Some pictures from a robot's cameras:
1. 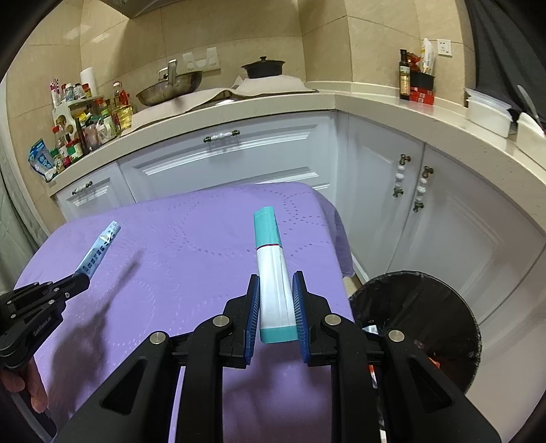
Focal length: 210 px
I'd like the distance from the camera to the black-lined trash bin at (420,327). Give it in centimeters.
30.9 cm
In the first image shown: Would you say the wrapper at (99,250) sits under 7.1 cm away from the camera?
nope
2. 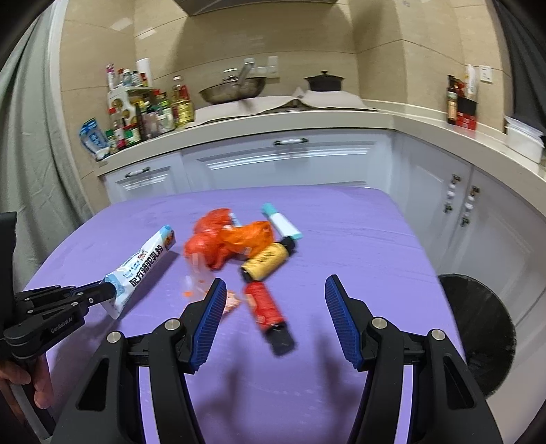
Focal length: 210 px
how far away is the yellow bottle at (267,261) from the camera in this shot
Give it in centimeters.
22.0 cm
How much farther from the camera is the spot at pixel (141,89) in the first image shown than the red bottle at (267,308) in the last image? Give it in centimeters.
62.9 cm
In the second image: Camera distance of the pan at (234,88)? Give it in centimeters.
74.2 cm
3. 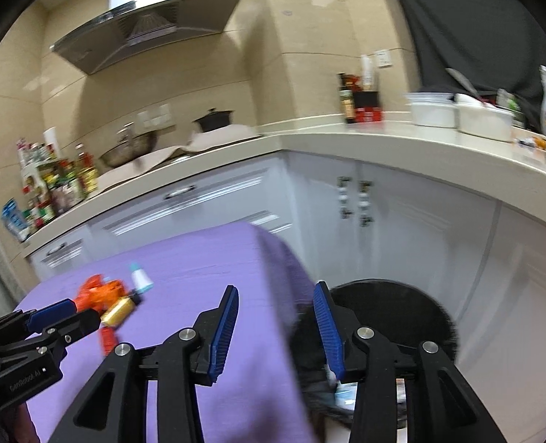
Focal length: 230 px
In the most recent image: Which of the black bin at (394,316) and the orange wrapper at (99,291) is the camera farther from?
the black bin
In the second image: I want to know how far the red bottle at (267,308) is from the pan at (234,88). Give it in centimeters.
85.9 cm
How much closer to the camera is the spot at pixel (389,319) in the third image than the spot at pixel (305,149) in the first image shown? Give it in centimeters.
37.4 cm
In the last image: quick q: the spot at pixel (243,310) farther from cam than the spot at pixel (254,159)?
nope
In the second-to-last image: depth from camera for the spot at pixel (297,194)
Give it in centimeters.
38.9 cm
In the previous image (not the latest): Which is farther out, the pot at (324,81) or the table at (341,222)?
the pot
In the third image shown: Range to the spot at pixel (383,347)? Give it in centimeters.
6.4 cm
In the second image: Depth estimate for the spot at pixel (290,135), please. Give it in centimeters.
69.0 cm
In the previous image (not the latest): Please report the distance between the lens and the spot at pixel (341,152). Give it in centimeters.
73.5 cm
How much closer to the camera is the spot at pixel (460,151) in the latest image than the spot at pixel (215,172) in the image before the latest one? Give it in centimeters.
52.1 cm
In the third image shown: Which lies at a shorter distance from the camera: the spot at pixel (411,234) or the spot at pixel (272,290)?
the spot at pixel (272,290)
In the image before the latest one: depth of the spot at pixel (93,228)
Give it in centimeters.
40.1 cm
